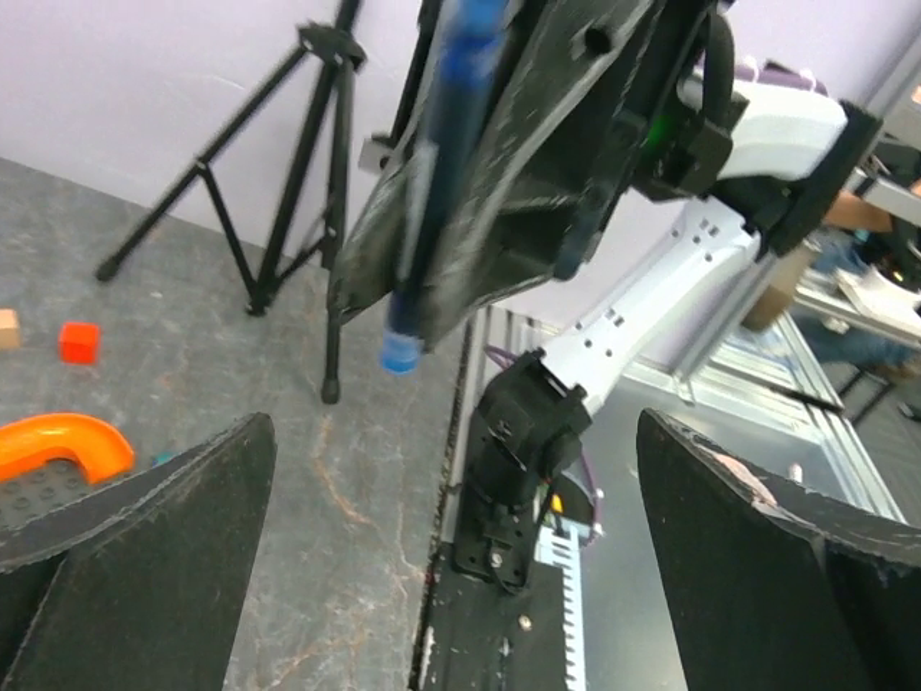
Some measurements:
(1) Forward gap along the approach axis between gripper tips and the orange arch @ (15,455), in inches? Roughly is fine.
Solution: 5 in or so.
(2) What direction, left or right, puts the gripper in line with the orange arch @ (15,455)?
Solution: Left!
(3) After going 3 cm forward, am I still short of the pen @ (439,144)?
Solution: no
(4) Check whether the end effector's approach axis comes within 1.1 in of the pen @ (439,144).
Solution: no
